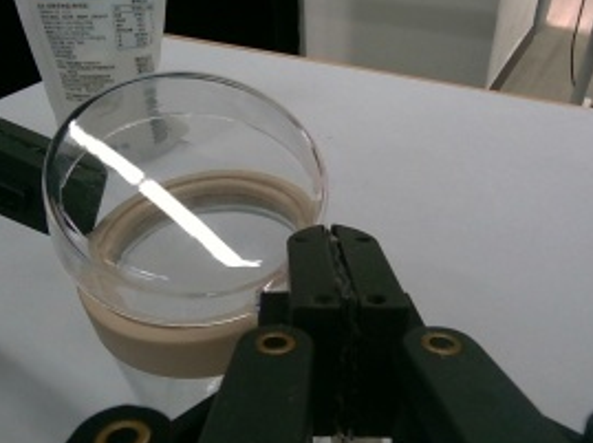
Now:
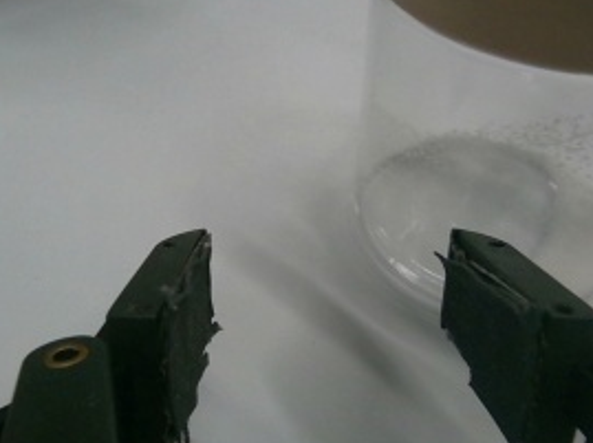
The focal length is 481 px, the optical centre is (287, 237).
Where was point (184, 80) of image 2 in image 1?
[45, 298]
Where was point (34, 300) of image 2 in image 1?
out of view
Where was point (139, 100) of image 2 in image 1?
[7, 322]
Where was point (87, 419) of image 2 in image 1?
on the gripper
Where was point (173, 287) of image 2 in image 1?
on the gripper
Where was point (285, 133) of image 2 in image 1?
hidden
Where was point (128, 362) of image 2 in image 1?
on the gripper
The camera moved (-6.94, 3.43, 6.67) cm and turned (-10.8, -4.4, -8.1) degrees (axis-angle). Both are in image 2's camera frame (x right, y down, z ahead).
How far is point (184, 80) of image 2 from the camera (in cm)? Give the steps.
In image 1: (45, 298)
Lens distortion: small
Without the rotation = (45, 298) rotated by (10.8, 4.4, 8.1) degrees = (90, 176)
Shift in y = 176 - 80 = 96 px
Pixels from centre = 176 - 237 = -61 px
Depth = (focal length * move down - pixels from centre * move ahead) / shift = (481 * 3.43 - (-61) * 6.67) / 96 = (1649.83 - (-406.87)) / 96 = 2056.7 / 96 = 21.4 cm
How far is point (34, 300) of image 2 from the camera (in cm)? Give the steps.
In image 1: out of view, so can't triangulate
Estimated depth: about 14.3 cm
